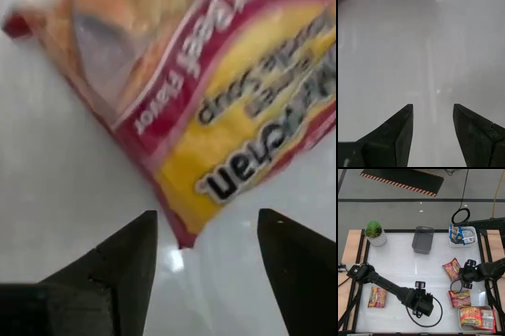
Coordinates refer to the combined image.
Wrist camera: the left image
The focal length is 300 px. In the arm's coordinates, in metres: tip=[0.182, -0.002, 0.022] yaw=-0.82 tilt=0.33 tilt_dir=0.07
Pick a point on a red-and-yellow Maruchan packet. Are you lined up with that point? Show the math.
Red-and-yellow Maruchan packet: pixel (252, 103)
Where the gripper would land: (204, 219)
Error right in the picture ≈ 0.016 m
Error up in the picture ≈ 0.042 m
Picture right, in the arm's axes = (cos(yaw), sin(yaw)) = (cos(-0.82), sin(-0.82)) = (0.682, -0.731)
Picture up, in the arm's axes = (-sin(yaw), cos(yaw)) = (0.731, 0.682)
Move = error right × picture right + error up × picture up = 0.016 × (0.682, -0.731) + 0.042 × (0.731, 0.682) = (0.042, 0.017) m
Target = tip + move = (0.182, -0.002) + (0.042, 0.017) = (0.224, 0.015) m
Length of the move = √(0.042² + 0.017²) = 0.045 m
Lined up (within 0.02 m)? 0.045 ≥ 0.02, so no
